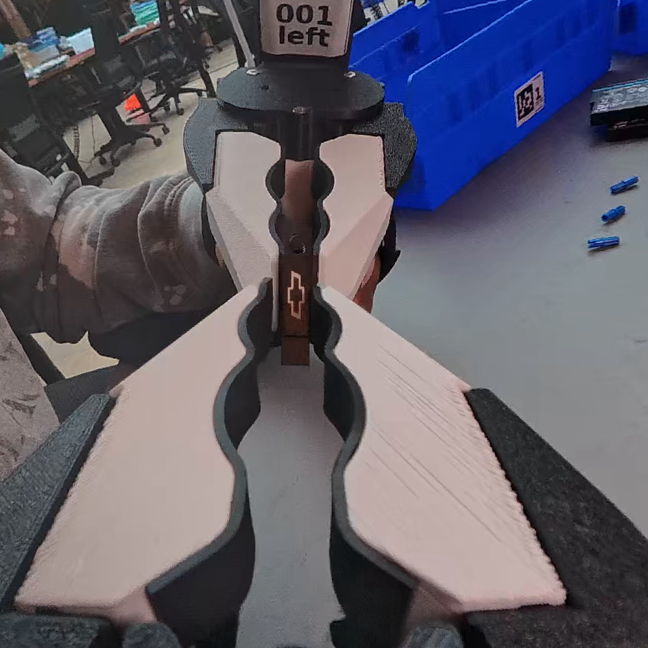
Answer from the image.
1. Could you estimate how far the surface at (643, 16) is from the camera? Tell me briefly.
About 0.516 m.
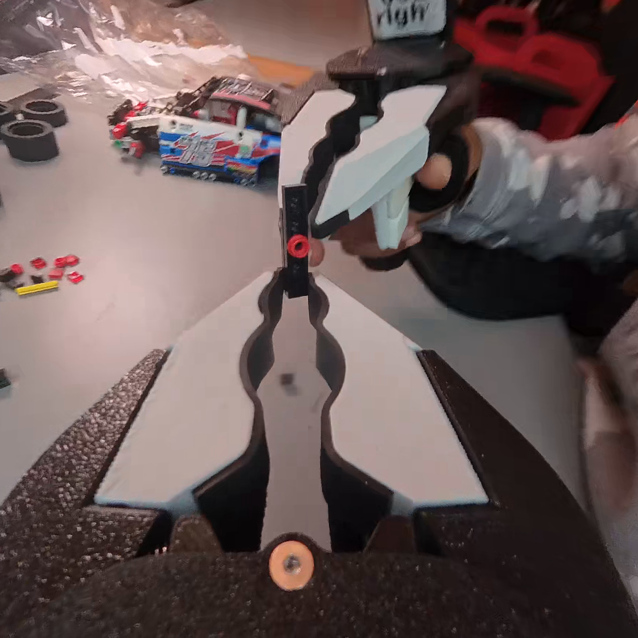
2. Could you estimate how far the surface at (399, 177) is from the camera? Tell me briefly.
About 0.153 m.
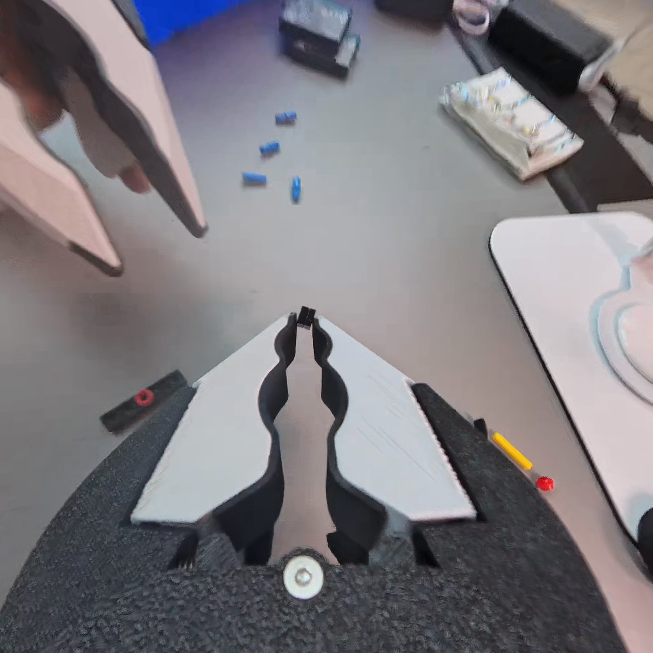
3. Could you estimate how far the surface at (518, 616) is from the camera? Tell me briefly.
About 0.046 m.
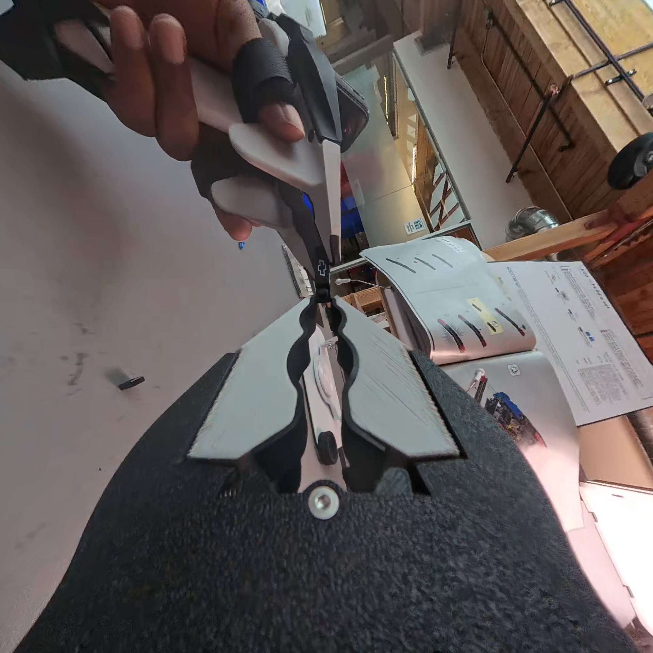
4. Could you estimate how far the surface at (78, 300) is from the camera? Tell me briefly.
About 0.134 m.
